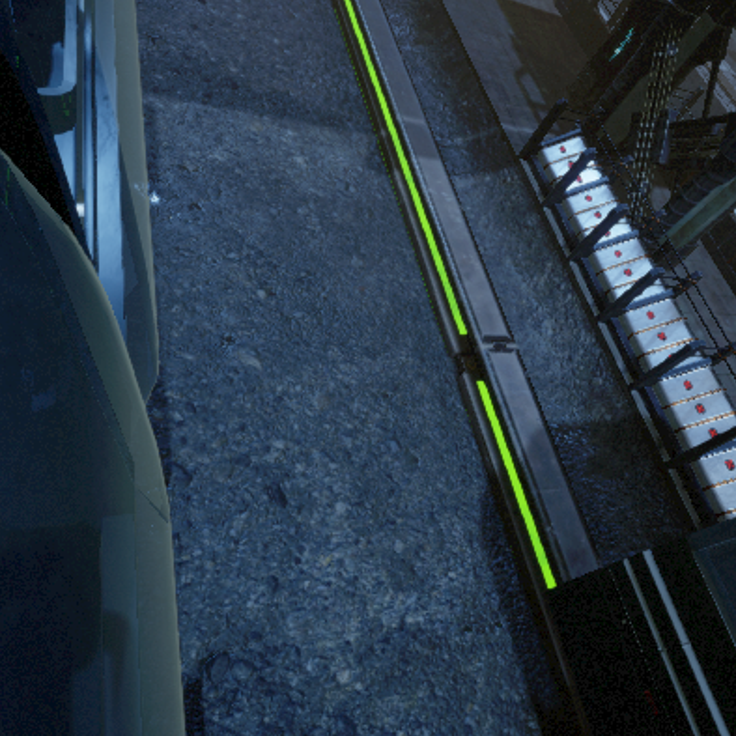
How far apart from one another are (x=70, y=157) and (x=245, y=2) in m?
8.70

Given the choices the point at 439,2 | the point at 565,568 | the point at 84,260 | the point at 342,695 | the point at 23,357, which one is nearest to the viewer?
the point at 23,357

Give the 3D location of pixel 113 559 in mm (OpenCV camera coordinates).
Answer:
(-1338, 1006, 3226)

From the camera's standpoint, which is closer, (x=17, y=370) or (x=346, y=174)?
(x=17, y=370)

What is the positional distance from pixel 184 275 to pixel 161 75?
4220 millimetres

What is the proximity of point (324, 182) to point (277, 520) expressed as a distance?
5.90 metres

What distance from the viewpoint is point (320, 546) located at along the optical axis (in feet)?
22.8

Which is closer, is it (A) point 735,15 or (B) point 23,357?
(B) point 23,357

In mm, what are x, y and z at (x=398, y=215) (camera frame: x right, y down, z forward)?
(558, -2689, 10452)

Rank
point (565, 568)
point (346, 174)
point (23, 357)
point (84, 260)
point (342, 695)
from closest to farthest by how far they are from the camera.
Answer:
point (23, 357)
point (84, 260)
point (342, 695)
point (565, 568)
point (346, 174)

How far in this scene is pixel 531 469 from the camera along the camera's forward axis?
25.3 feet

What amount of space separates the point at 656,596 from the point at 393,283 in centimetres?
603

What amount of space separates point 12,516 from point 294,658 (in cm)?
409

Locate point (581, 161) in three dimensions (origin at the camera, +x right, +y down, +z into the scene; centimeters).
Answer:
(344, -331, 939)

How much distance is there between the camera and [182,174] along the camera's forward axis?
9.10 meters

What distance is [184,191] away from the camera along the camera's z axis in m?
8.94

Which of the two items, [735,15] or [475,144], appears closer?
[735,15]

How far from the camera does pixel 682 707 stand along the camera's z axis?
15.4ft

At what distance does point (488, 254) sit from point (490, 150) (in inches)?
92.0

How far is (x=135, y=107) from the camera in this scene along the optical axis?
9460 millimetres

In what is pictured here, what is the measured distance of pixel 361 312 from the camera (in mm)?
8992

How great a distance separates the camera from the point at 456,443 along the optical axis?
840cm

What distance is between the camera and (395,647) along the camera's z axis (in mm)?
6686
